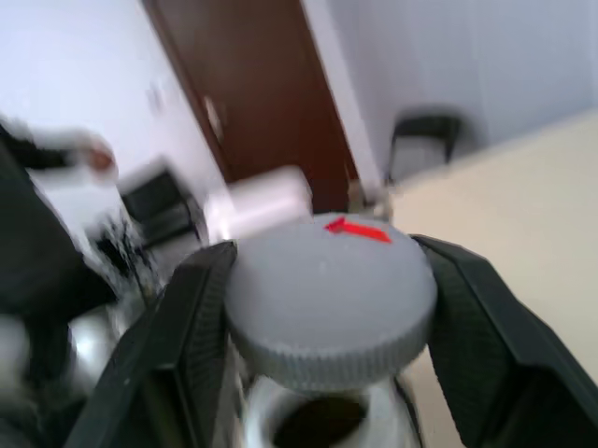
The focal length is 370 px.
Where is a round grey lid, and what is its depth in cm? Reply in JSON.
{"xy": [329, 310], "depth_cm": 7.7}
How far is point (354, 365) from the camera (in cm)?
6.9
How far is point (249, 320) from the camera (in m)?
0.077
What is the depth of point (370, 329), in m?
0.072
